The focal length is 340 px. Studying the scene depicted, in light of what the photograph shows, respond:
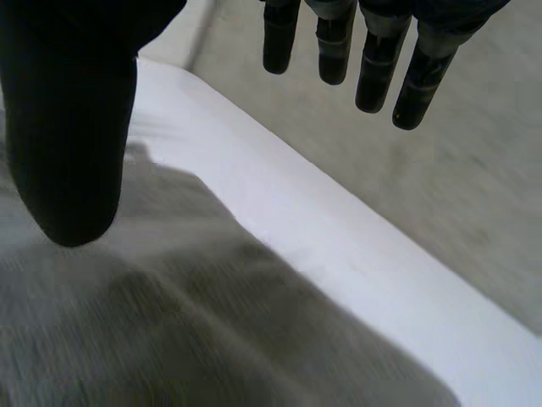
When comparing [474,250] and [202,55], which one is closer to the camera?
[474,250]

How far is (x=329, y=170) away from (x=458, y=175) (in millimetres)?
234

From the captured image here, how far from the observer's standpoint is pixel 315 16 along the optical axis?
675 mm

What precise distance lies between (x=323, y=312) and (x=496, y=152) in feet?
1.307

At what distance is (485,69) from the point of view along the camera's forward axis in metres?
0.514

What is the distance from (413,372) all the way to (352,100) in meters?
0.484

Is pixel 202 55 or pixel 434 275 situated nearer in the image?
pixel 434 275

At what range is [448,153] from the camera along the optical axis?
0.554 meters

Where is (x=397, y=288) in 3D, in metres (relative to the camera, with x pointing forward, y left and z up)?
(0.428, -0.167, -0.113)

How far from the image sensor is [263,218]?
417 millimetres

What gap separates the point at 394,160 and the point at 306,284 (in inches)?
13.95

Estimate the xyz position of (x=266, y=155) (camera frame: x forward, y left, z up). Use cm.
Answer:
(60.0, 0.3, 8.1)

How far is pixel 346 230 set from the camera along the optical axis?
0.501m

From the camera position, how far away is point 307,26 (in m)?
0.686

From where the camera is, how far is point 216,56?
84.1cm

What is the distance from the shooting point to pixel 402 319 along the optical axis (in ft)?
1.248

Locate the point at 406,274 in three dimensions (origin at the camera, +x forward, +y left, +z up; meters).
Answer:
(0.473, -0.196, -0.105)

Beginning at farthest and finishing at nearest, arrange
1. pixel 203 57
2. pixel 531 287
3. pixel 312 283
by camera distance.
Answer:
1. pixel 203 57
2. pixel 531 287
3. pixel 312 283

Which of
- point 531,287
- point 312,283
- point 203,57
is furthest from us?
point 203,57

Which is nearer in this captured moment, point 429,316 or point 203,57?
point 429,316

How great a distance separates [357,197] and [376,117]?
0.153m

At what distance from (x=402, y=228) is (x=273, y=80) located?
1.377 ft

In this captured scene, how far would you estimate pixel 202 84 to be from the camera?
0.836m
